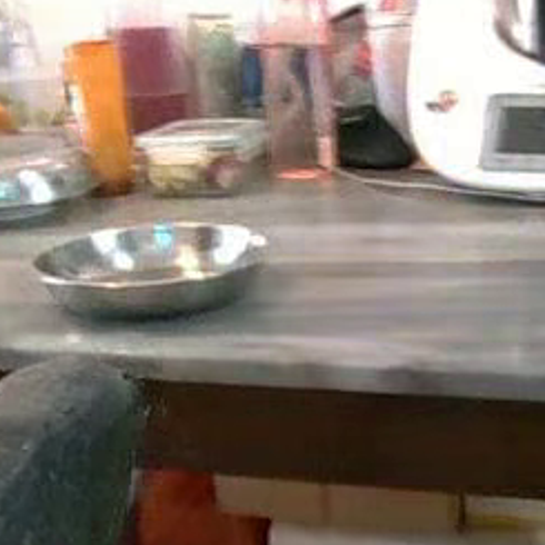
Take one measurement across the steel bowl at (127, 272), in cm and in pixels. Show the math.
Real span ≈ 13.7 cm
Opposite edges: (42, 281), (261, 259)
Apparent span = √((261 − 42)² + (281 − 259)²) = 220 px
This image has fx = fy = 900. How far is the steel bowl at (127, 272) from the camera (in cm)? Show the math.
Distance = focal length × real span ÷ apparent span = 900 × 13.7 ÷ 220 = 56.0 cm
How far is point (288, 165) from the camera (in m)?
1.026
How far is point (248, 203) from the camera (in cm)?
88.7
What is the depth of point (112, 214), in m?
0.866
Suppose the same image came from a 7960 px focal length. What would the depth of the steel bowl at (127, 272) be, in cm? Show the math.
Distance = focal length × real span ÷ apparent span = 7960 × 13.7 ÷ 220 = 495.7 cm
